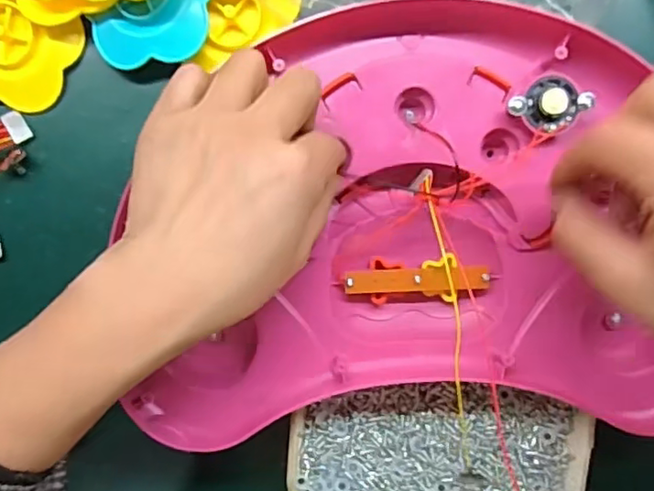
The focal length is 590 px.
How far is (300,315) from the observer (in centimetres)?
33.3

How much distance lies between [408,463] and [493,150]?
190mm

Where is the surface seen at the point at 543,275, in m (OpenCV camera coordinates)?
(0.118, 0.018, 0.335)

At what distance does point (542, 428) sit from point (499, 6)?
0.780ft

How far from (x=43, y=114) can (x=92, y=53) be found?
0.046m

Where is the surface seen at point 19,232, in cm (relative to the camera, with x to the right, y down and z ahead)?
(-18.7, -0.7, 35.3)

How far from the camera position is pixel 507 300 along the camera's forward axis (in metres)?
0.336

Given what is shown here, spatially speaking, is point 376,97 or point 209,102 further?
point 376,97

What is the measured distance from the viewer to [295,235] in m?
0.261

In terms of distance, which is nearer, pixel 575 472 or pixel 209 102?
pixel 209 102

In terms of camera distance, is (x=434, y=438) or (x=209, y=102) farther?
(x=434, y=438)

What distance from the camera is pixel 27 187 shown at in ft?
1.159

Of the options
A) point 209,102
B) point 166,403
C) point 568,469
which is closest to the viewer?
point 209,102

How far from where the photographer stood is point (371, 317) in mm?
342

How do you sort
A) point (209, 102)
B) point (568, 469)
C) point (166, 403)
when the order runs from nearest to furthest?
point (209, 102) < point (166, 403) < point (568, 469)

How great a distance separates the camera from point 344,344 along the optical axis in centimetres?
33.5

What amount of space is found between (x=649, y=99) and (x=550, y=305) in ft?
0.397

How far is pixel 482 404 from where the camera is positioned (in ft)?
1.179

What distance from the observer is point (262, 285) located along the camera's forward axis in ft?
0.840

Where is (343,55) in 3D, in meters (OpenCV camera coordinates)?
(0.008, -0.099, 0.332)

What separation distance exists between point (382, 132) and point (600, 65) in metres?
0.111

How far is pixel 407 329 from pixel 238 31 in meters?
0.195

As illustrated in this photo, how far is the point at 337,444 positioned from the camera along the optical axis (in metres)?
0.349
